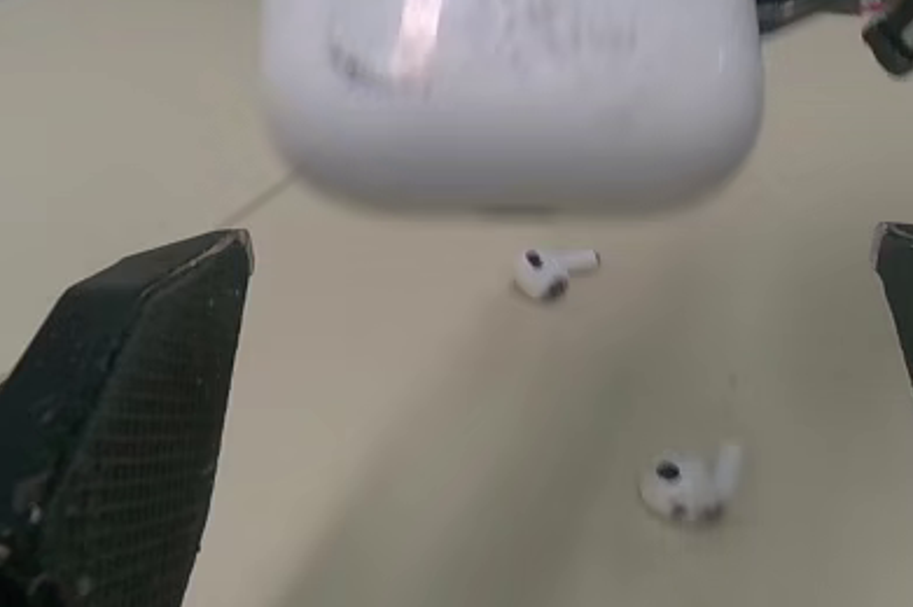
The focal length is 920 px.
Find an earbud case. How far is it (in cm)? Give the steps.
Position in the image: (498, 31)
Edges: (265, 3), (753, 3)
Size in the image = 753 - 265 = 488 px
Actual size ≈ 4.7 cm
Depth = focal length · actual size / size in the image = 920 · 4.7 / 488 = 8.9 cm
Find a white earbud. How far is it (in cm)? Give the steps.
Position in the image: (690, 489)
Edges: (640, 483), (736, 483)
Size in the image = 736 - 640 = 96 px
Actual size ≈ 2.2 cm
Depth = focal length · actual size / size in the image = 920 · 2.2 / 96 = 21.1 cm
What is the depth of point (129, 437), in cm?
6.8
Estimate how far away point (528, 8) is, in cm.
8.4
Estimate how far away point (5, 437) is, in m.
0.061
